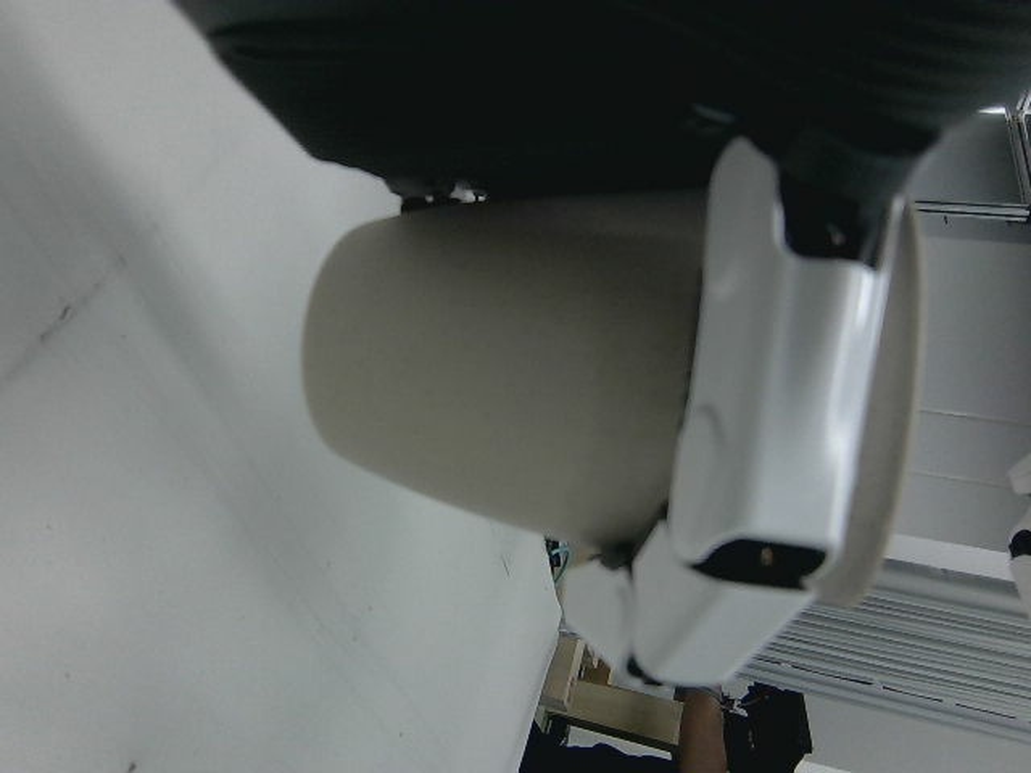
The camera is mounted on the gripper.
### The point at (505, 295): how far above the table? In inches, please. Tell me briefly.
Its height is 9.6 inches.

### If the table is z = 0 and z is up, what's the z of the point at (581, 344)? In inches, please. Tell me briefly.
Its height is 10.1 inches.

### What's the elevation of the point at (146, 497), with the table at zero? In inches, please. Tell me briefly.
Its height is 0.0 inches.

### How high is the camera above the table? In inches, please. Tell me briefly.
The camera is at 11.0 inches.

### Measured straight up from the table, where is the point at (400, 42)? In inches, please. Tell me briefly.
Its height is 9.5 inches.

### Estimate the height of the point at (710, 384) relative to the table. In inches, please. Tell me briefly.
Its height is 10.8 inches.

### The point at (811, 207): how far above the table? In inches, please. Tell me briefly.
Its height is 11.1 inches.

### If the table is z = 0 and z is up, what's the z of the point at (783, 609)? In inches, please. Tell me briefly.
It's 11.3 inches up.

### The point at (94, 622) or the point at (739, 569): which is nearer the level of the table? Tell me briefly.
The point at (94, 622) is lower.

